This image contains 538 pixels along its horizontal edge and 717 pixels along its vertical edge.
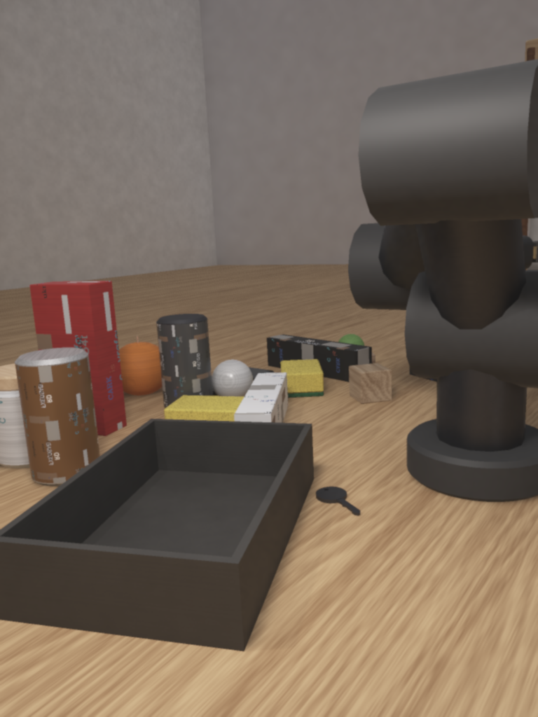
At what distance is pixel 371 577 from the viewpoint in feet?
1.280

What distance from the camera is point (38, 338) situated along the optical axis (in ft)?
2.311

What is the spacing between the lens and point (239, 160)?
3.936 meters

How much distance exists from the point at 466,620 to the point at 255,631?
0.123 m

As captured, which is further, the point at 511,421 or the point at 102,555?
the point at 511,421

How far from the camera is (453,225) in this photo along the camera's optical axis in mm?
412

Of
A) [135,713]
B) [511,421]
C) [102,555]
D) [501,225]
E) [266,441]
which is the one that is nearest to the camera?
[135,713]

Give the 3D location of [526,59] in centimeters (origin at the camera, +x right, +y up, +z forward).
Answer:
(93.3, 108.6, 214.8)

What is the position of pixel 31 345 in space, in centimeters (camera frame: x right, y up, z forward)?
(-53.3, 2.9, 132.7)

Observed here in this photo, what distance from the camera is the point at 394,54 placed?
3205 mm

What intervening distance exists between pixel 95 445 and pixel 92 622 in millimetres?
248

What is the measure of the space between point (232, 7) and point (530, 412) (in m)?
3.828

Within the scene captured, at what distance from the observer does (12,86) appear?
2.894m

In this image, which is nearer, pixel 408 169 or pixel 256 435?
pixel 408 169

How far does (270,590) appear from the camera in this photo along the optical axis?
381 millimetres

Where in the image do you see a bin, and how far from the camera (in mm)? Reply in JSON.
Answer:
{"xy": [167, 510], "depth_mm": 492}

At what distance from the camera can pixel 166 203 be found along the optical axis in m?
3.781
